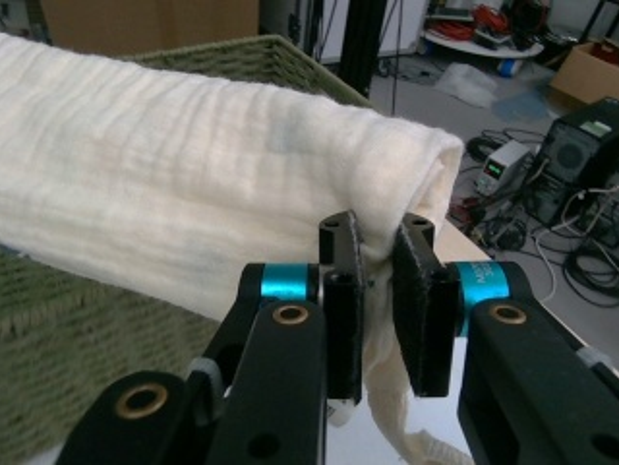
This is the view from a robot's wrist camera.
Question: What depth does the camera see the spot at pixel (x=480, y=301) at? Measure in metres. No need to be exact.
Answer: The depth is 0.07 metres.

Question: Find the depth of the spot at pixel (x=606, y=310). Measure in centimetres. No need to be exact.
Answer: Depth: 124 centimetres.

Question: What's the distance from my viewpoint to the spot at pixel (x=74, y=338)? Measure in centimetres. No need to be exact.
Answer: About 20 centimetres.

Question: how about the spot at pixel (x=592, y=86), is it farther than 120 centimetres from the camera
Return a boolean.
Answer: True

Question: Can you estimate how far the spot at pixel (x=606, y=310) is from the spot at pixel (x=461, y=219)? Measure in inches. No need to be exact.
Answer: It's about 21 inches.

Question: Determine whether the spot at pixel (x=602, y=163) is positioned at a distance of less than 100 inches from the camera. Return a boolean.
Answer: True

